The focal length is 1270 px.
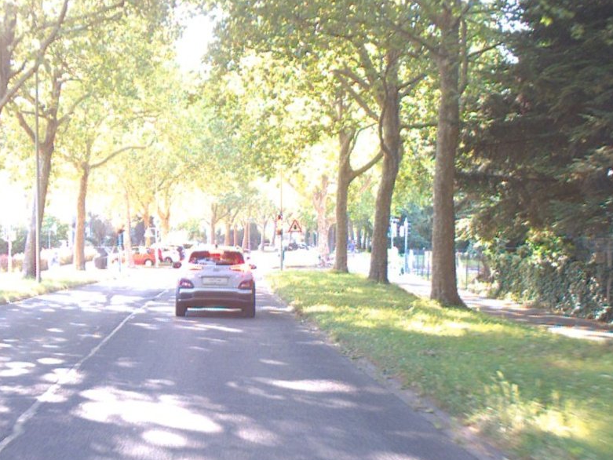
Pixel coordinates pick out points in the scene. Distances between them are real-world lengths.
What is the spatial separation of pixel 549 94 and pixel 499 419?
20748 millimetres

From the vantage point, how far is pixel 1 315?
27.1 metres

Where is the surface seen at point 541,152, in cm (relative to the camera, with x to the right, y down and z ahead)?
(565, -178, 3109)

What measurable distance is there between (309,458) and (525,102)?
94.6 ft

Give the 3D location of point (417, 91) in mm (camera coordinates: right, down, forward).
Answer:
(4366, -5243, 50919)

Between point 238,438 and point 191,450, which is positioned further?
point 238,438

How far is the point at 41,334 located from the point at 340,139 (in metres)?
41.6

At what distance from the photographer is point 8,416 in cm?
1106

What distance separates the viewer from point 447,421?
11.3 meters

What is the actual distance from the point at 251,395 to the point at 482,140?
825 inches

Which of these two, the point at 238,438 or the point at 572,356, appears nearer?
the point at 238,438

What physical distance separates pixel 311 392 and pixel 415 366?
6.54ft

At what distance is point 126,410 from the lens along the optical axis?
38.0ft

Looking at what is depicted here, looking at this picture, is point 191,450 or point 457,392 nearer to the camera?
point 191,450

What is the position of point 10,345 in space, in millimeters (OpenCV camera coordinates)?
(-4407, 1647, 18606)

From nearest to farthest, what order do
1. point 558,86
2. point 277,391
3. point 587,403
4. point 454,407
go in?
point 587,403, point 454,407, point 277,391, point 558,86

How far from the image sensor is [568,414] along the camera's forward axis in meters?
10.4

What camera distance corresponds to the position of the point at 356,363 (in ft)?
54.6

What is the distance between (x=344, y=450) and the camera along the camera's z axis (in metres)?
9.53

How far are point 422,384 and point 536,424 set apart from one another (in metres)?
3.96

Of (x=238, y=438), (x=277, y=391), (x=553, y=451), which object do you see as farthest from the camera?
(x=277, y=391)

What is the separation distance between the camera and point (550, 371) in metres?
13.1

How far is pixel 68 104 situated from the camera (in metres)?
59.2
